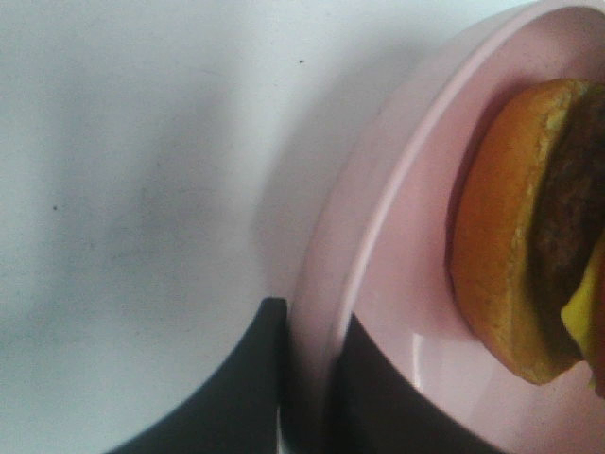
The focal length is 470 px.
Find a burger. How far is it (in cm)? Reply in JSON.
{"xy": [529, 236], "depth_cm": 13.7}
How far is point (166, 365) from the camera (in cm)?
15.1
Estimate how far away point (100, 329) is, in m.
0.137
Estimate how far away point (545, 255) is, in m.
0.134
